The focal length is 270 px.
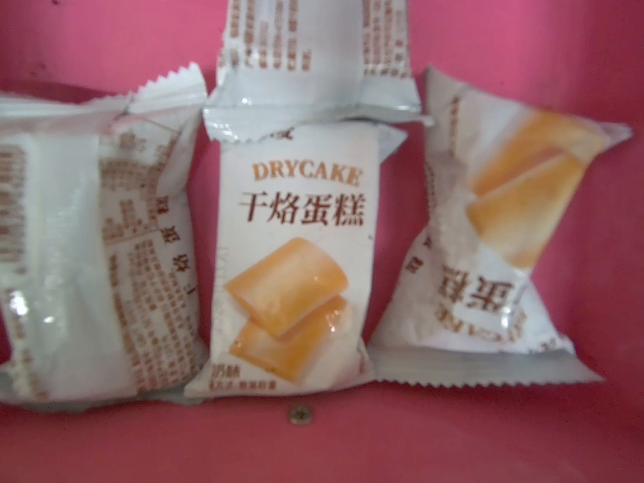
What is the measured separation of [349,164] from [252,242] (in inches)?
1.22

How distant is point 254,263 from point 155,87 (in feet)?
0.170

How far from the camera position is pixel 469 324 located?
66mm

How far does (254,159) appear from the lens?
0.069m

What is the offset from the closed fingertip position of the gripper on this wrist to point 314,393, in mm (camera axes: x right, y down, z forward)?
(6, -11, -22)

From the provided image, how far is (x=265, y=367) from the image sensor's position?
0.214 ft

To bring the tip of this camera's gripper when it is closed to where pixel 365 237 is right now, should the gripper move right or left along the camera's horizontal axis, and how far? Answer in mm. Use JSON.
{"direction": "right", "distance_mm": 19}

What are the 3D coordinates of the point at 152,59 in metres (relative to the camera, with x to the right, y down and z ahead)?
(-0.054, -0.054, 0.081)

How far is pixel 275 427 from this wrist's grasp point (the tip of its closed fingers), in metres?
0.034

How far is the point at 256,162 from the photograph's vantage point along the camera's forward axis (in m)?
0.069

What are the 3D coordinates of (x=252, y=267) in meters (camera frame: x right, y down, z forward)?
(-0.017, 0.006, 0.066)

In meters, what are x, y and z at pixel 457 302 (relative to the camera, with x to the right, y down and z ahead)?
(0.031, 0.013, 0.066)

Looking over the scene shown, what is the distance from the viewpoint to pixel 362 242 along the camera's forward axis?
0.225 ft

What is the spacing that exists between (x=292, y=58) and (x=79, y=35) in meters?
0.071

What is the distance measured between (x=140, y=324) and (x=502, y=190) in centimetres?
8.8

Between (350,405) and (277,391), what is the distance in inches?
0.78

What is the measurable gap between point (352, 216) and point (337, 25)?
46mm

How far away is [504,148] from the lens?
0.210 ft

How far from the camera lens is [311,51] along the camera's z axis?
0.067m

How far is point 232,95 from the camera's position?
68 mm

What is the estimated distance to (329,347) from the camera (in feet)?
0.223
